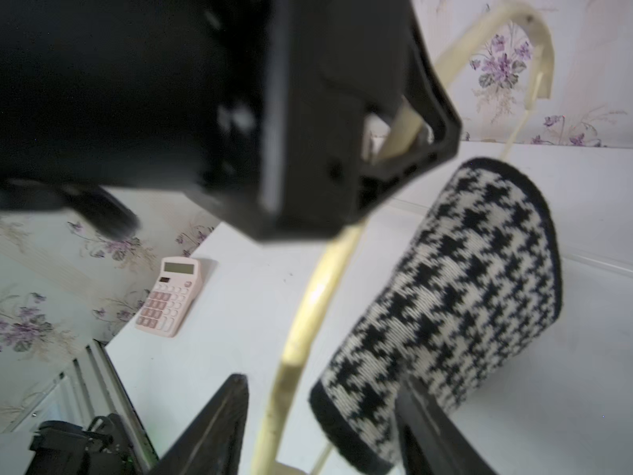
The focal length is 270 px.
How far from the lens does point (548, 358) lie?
0.927 ft

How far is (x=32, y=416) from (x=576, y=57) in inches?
42.89

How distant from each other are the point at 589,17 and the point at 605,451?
0.494 metres

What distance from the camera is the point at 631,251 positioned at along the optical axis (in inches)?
12.51

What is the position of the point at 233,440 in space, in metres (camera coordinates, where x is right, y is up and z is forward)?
(-0.027, -0.062, 0.087)

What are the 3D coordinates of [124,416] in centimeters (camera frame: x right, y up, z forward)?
(-31.1, -26.9, 43.1)

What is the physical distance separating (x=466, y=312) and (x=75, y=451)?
0.440 metres

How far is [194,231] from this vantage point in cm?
69.8

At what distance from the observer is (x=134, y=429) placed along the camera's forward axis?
0.411 m

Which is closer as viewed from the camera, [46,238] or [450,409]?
[450,409]

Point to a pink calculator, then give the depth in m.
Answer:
[171, 297], 0.538 m

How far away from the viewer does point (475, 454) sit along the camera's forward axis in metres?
0.061

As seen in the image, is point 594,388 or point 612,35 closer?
point 594,388

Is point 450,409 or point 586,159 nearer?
point 450,409

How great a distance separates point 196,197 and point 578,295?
419mm

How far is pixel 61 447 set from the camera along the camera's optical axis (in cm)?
29.7

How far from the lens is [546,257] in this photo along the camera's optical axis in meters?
0.190

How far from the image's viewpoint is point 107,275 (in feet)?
1.883
